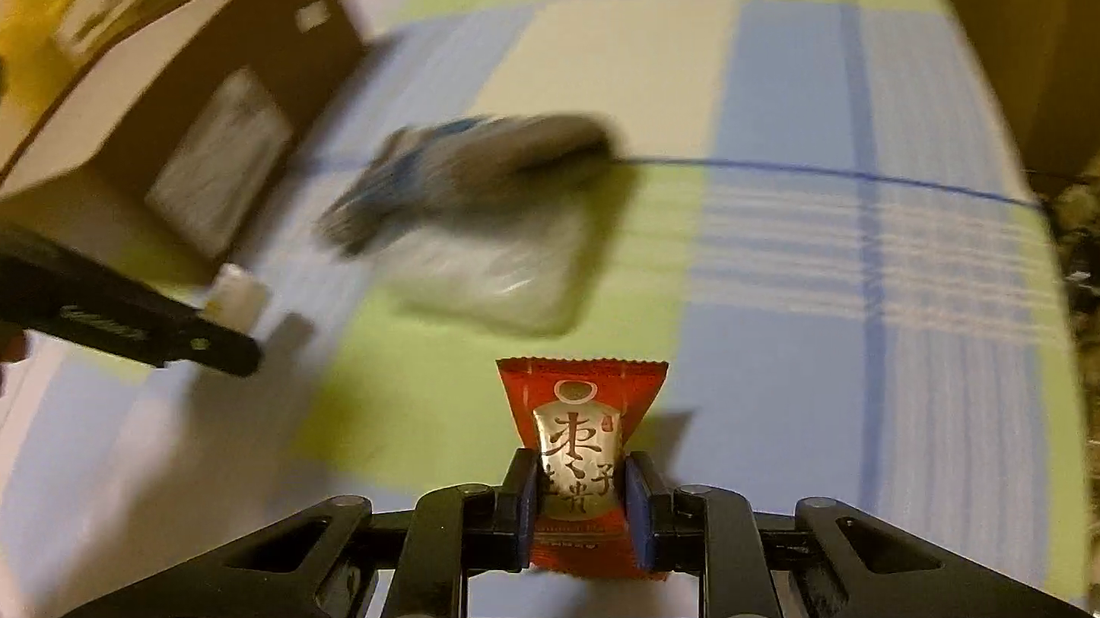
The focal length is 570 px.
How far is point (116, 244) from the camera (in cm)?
27.0
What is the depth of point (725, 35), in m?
0.306
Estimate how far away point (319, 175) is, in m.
0.322
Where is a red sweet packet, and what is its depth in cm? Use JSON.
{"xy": [583, 448], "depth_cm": 13.1}
